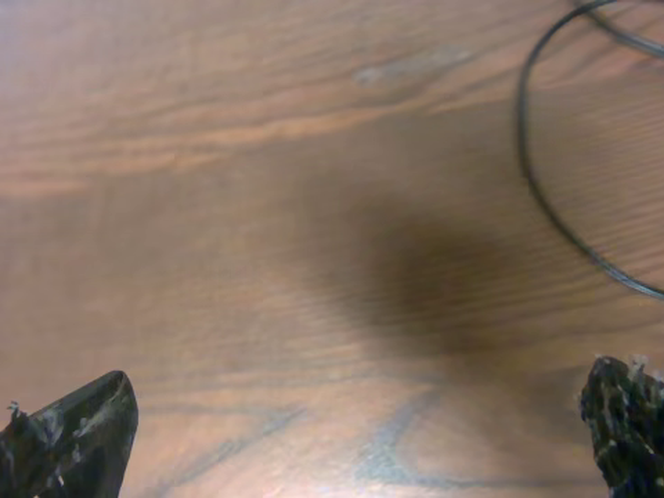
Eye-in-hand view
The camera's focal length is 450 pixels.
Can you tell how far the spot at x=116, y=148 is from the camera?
34.7 cm

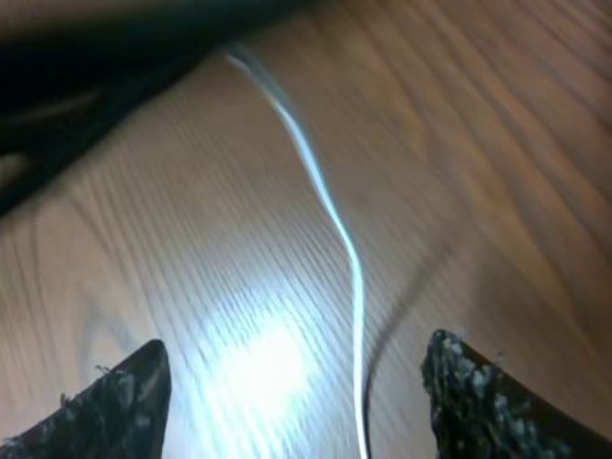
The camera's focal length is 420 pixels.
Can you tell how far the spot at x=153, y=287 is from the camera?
24.8 cm

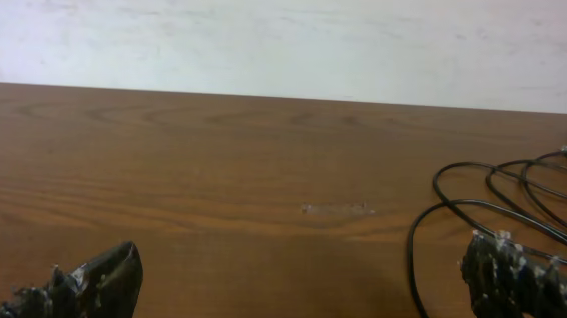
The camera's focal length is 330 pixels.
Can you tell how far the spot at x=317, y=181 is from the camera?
40.5 cm

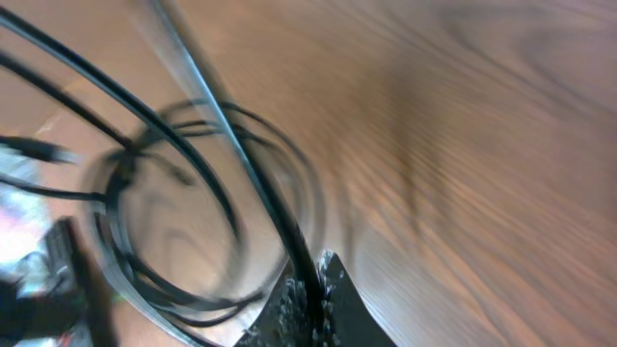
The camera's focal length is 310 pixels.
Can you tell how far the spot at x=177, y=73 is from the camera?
60.1 cm

